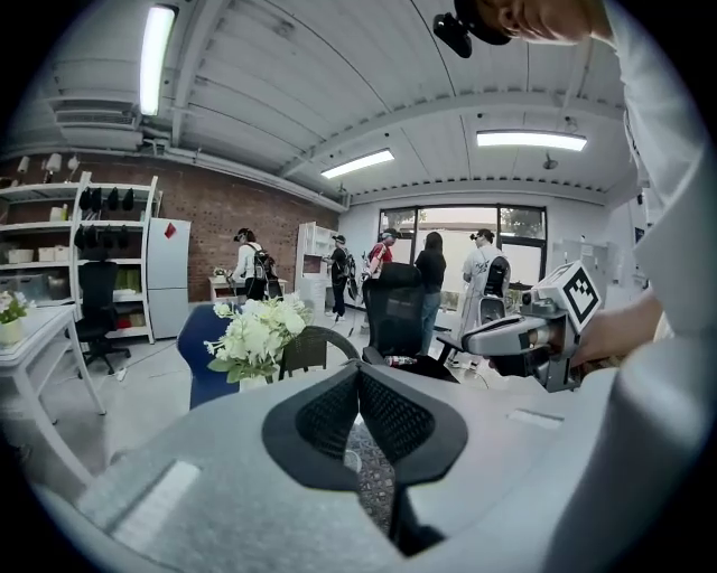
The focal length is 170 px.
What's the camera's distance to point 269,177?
2.48 m.
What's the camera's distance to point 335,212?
4.42 m.
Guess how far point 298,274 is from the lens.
3.61 m.
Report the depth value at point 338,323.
3.21 m.
